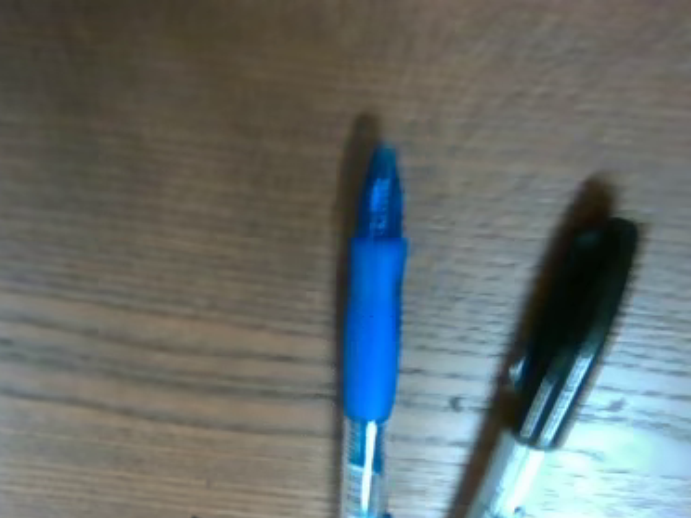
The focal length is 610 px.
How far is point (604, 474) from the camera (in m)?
0.15
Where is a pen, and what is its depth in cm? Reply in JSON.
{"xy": [379, 244], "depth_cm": 11.8}
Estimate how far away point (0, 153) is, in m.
0.12
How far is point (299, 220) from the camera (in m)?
0.12
